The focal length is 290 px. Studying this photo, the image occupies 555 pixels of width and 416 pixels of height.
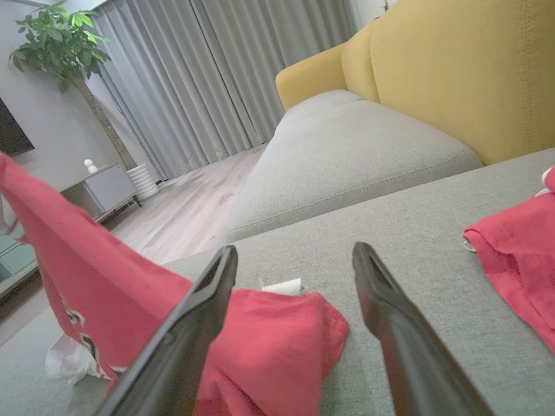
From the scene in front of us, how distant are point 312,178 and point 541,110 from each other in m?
0.400

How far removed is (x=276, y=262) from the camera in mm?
328

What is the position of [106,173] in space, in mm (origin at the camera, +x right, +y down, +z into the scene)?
(-1570, -316, 2712)

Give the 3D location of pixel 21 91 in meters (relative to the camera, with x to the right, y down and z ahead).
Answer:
(-2.216, -1.015, 2.572)

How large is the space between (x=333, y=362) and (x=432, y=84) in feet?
2.483

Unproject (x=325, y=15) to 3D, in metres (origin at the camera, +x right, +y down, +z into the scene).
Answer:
(0.517, -2.050, 3.156)

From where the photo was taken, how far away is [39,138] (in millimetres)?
2576

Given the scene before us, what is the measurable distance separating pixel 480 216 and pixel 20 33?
12.853 ft

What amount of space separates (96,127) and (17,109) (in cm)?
79.0

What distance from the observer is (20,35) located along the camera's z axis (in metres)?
2.732

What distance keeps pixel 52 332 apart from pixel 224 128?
138.63 inches

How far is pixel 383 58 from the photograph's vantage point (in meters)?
1.156

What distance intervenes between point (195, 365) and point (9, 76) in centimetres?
351.0

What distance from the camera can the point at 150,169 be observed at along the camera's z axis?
393.6cm

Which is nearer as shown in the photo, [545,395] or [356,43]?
[545,395]

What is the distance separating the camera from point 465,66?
53.8 centimetres

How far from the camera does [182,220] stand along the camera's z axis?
2.042 m

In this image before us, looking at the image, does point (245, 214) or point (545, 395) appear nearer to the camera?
point (545, 395)

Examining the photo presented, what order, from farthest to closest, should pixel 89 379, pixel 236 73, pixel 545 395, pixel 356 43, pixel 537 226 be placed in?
1. pixel 236 73
2. pixel 356 43
3. pixel 89 379
4. pixel 537 226
5. pixel 545 395

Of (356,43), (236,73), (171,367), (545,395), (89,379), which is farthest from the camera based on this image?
(236,73)

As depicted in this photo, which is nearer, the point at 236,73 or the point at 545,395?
the point at 545,395

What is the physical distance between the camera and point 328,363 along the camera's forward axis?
182mm

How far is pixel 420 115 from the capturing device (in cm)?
85.9
